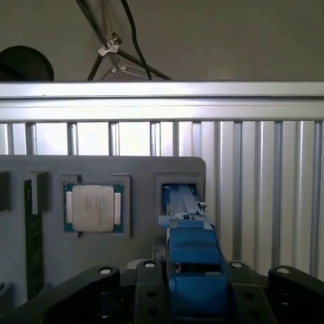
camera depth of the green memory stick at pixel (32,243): 24 centimetres
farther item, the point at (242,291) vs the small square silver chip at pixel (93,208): The small square silver chip at pixel (93,208)
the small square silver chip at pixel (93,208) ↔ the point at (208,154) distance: 12 centimetres
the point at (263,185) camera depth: 27 centimetres
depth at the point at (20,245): 24 centimetres
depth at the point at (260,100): 27 centimetres
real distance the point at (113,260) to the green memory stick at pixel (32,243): 7 centimetres
